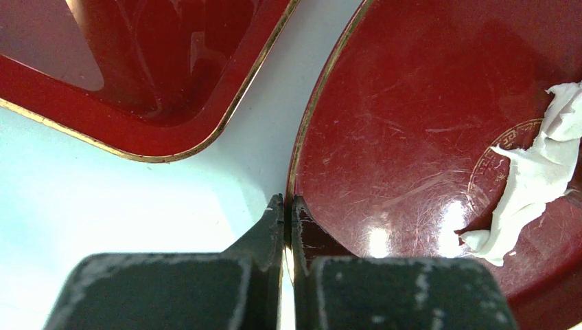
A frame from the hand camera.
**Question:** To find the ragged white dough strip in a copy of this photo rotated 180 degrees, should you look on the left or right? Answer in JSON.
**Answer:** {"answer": "left"}

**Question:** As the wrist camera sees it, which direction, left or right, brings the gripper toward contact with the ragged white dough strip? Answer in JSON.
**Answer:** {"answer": "right"}

